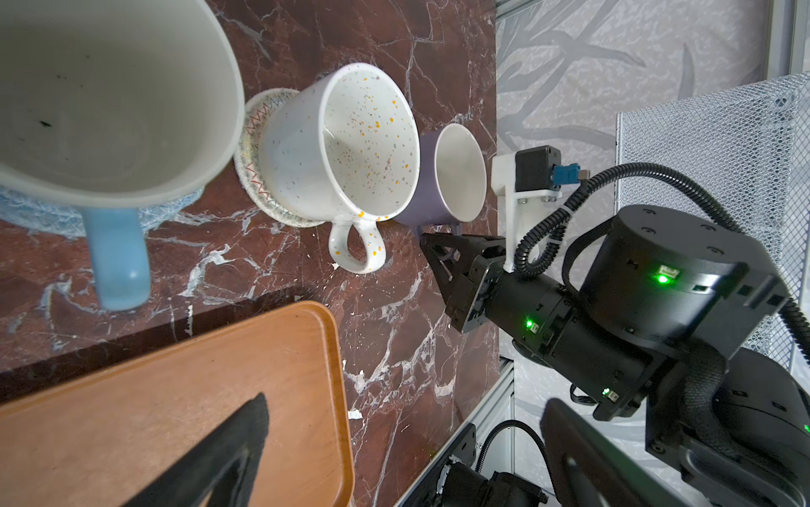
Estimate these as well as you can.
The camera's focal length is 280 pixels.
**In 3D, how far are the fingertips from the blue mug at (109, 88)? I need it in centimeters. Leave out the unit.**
22.1

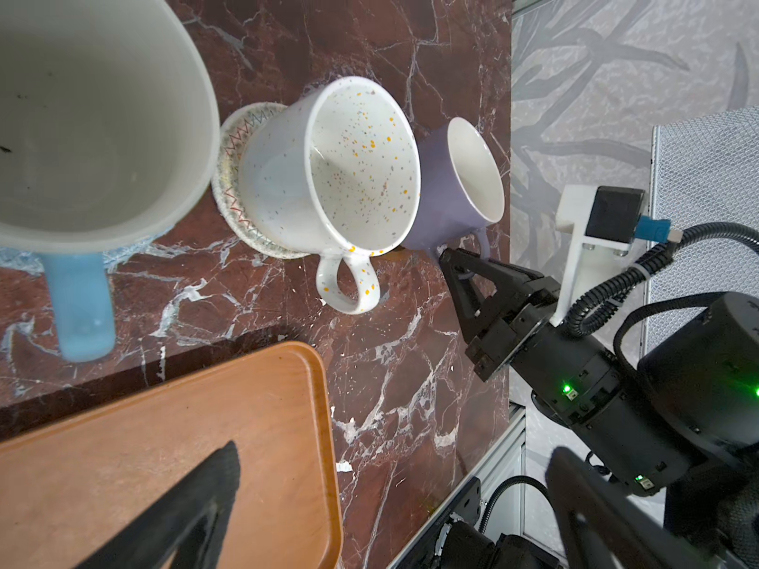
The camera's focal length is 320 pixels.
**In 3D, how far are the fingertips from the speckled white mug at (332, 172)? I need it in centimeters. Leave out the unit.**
21.8

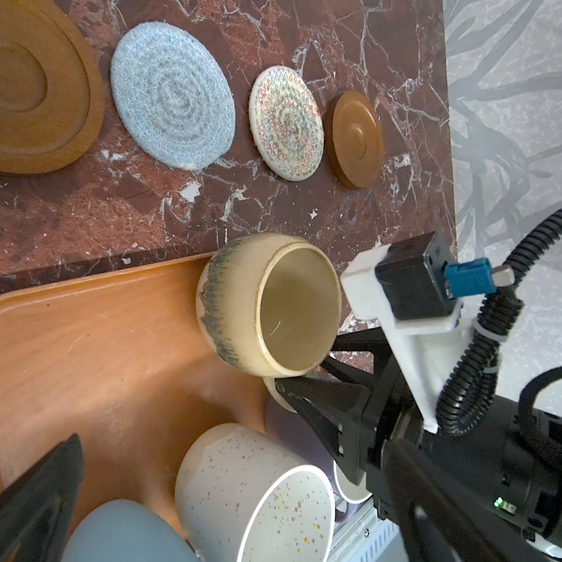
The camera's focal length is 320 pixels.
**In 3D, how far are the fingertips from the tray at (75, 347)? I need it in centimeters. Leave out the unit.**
16.1

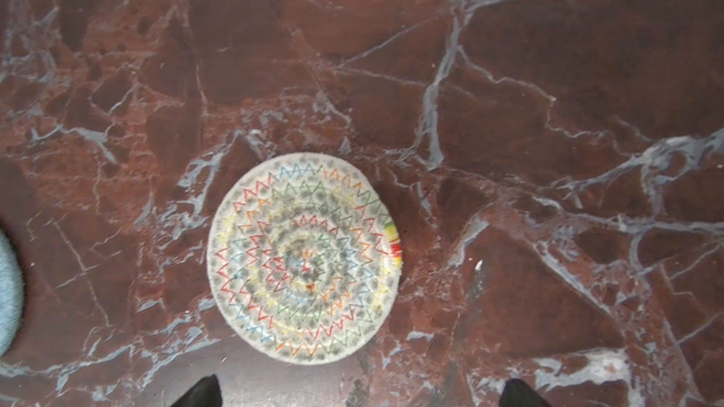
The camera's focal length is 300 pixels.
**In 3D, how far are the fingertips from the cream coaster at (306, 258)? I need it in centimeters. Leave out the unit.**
7.9

